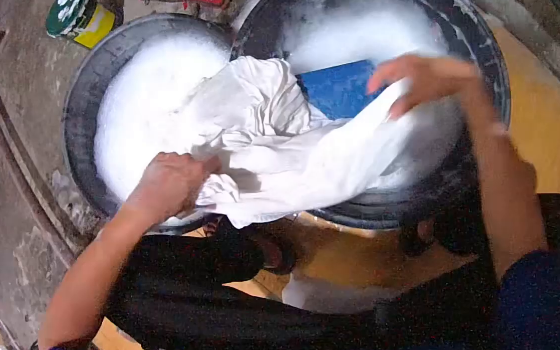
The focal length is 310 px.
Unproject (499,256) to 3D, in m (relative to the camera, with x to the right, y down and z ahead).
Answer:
(0.277, 0.107, 0.305)

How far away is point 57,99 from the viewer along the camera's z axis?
83.2cm

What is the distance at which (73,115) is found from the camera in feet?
2.039

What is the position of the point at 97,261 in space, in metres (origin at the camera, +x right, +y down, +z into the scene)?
(-0.203, 0.097, 0.287)

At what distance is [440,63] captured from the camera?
1.034ft

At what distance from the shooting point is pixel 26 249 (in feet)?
2.875

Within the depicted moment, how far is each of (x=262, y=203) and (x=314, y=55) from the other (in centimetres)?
39.8

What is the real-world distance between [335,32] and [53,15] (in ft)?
2.660

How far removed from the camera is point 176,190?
0.350m

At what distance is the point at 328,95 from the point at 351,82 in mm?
69

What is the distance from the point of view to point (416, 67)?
0.332 metres

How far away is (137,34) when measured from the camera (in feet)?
2.075

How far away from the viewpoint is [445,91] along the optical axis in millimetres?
316

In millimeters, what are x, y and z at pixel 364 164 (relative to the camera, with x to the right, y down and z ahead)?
(123, -15, 436)

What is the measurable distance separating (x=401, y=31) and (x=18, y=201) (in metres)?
1.255

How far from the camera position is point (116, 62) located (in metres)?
0.664

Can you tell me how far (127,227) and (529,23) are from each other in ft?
3.307
